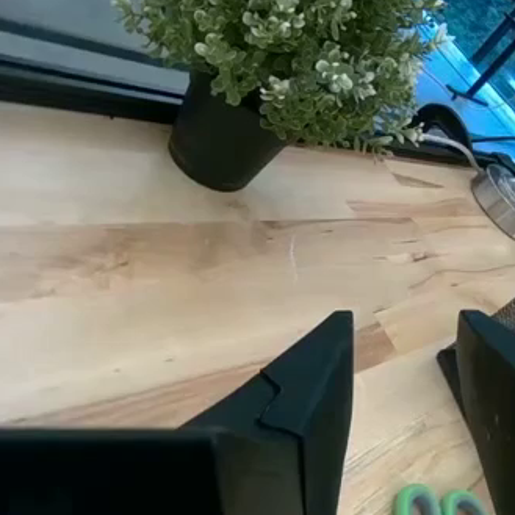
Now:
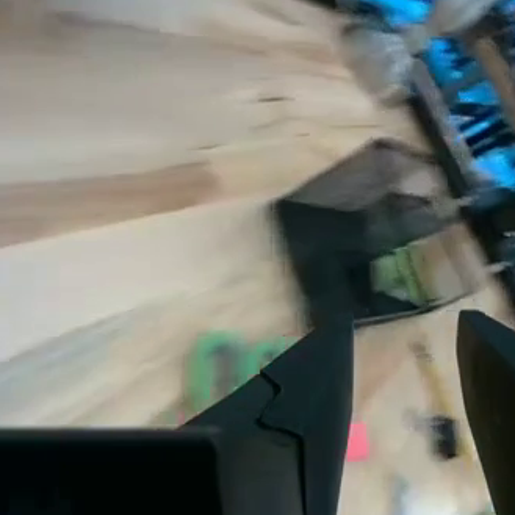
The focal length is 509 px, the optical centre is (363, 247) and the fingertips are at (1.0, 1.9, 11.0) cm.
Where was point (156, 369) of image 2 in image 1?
out of view
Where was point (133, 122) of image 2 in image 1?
[321, 298]
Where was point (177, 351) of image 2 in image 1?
[380, 505]
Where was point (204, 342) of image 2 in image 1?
[404, 495]
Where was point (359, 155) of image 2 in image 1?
out of view
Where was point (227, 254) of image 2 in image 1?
[409, 407]
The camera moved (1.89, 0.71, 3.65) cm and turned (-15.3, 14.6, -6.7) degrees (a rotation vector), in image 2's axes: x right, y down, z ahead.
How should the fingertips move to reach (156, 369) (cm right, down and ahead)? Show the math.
Same point in image 1: out of view, so can't triangulate
Depth by eye: about 24.8 cm
Right of the camera = (x - centre x) * depth / focal length = (156 - 363) * 24.8 / 509 = -10.1 cm
Down from the camera = (y - centre y) * depth / focal length = (369 - 247) * 24.8 / 509 = 5.9 cm
Offset = (right, down, depth) - fingertips = (-10.1, 5.9, 24.8) - (1.0, 1.9, 11.0) = (-11.1, 4.0, 13.8) cm
Would the fingertips close on that exact spot? no
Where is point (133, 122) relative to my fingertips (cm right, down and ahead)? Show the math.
Same point in image 1: (321, 298)
Lens distortion: small
Without the rotation = (321, 298) rotated by (15.3, -14.6, 6.7) degrees = (185, 146)
Disparity in x = 185 - 133 = 52 px
Pixels from centre = 185 - 363 = -178 px
Depth = (focal length * move right - pixels from centre * move ahead) / disparity = (509 * 1.89 - (-178) * 3.65) / 52 = (962.01 - (-649.7)) / 52 = 1611.71 / 52 = 31.0 cm
Right of the camera = (x - centre x) * depth / focal length = (133 - 363) * 31.0 / 509 = -14.0 cm
Down from the camera = (y - centre y) * depth / focal length = (122 - 247) * 31.0 / 509 = -7.6 cm
Offset = (right, down, depth) - fingertips = (-14.0, -7.6, 31.0) - (1.0, 1.9, 11.0) = (-15.0, -9.5, 20.0) cm
Would the fingertips close on that exact spot? no
